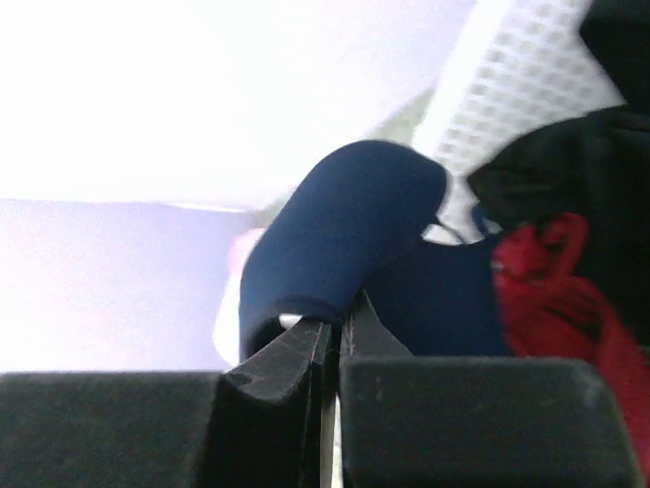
**If I'm looking through this camera, how far away is point (639, 237)?
Options: 458 mm | 209 mm | 309 mm**
209 mm

**Which is the far one, point (192, 53) or point (159, 443)?
Options: point (192, 53) | point (159, 443)**
point (192, 53)

**Under 1000 mm from the camera, point (122, 284)?
Options: Yes | No**
Yes

